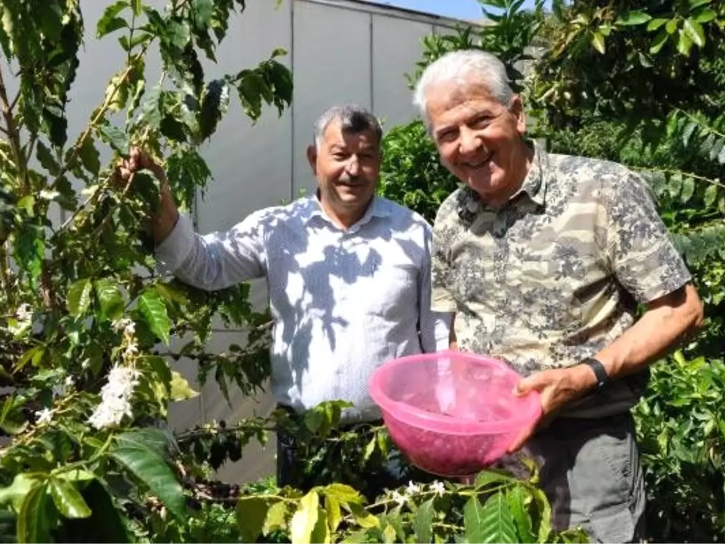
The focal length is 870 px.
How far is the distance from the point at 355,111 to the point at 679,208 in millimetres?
2136

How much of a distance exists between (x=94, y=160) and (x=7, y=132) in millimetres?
191

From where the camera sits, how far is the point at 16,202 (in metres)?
1.43

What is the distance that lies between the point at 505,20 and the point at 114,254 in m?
1.98

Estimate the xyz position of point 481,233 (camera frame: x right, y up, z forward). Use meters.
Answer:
(0.24, 0.08, 1.74)

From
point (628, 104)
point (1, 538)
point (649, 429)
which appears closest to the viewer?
point (1, 538)

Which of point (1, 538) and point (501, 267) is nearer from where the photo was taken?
point (1, 538)

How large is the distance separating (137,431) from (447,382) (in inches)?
34.4

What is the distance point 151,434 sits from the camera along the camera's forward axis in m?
1.04

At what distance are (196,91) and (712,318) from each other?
2.60 m

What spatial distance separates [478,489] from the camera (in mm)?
1317

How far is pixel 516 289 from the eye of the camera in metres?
1.68

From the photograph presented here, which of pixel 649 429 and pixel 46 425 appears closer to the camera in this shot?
pixel 46 425

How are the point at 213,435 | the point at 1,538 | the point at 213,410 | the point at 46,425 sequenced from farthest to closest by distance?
1. the point at 213,410
2. the point at 213,435
3. the point at 46,425
4. the point at 1,538

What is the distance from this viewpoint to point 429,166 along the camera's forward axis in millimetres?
4592

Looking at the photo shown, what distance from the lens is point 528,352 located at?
168cm

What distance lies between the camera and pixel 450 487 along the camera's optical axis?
1.41m

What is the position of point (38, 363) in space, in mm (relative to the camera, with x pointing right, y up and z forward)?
(-593, -166, 1579)

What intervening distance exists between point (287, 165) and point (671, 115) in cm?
250

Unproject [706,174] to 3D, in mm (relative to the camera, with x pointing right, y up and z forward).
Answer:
(1366, 385, 3466)

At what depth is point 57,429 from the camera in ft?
3.62

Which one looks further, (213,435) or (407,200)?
(407,200)

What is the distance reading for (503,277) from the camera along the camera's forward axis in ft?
5.57
